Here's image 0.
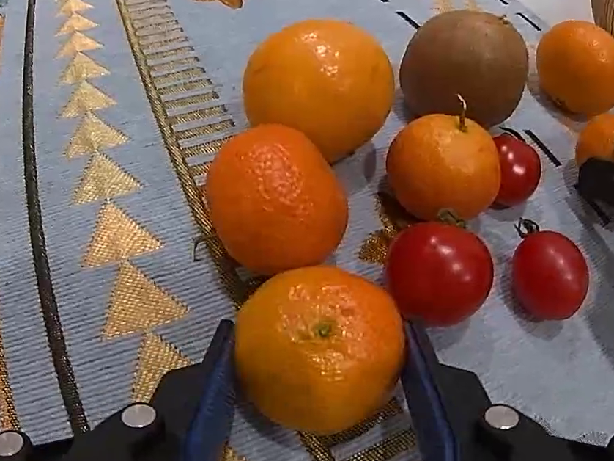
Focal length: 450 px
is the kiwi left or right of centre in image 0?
Right.

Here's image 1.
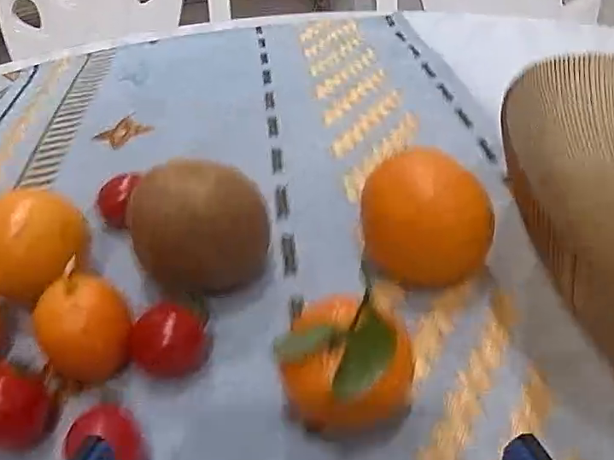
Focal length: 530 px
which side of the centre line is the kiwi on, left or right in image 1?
Left.

